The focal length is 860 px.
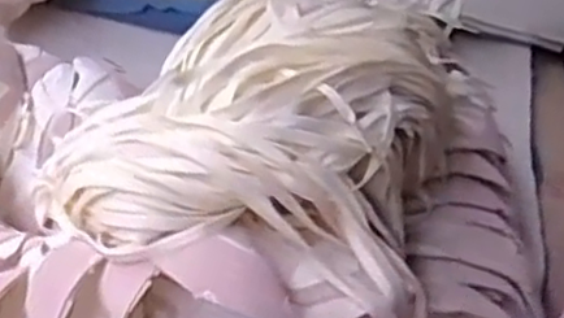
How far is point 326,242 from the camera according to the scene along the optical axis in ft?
1.743

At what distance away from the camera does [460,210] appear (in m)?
0.728

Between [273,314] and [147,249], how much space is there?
0.267 ft

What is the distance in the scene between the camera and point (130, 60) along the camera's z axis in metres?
1.058

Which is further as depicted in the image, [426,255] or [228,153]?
[426,255]

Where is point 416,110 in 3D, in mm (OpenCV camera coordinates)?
(95, -34, 615)

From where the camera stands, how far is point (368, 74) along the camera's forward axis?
0.570 metres

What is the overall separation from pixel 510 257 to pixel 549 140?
0.933 feet

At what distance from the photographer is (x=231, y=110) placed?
20.00 inches

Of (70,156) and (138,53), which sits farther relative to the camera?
(138,53)

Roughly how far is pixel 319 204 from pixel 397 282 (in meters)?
0.073

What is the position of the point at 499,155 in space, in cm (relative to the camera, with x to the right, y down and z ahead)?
(19.7, -0.4, 79.1)

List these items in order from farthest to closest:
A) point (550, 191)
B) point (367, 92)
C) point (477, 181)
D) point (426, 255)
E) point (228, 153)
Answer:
point (550, 191) > point (477, 181) > point (426, 255) > point (367, 92) > point (228, 153)

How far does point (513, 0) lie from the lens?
38.11 inches

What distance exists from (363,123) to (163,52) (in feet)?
1.838

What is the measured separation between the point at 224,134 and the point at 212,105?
28 millimetres

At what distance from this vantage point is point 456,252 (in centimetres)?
69.0

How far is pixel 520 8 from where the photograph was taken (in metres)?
0.966

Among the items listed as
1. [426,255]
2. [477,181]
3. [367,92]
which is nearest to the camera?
[367,92]

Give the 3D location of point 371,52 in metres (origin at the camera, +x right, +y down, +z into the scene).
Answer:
(0.063, -0.075, 0.609)

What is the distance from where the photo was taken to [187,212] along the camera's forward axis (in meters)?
0.505

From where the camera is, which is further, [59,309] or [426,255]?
[426,255]

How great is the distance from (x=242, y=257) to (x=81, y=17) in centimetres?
62.4
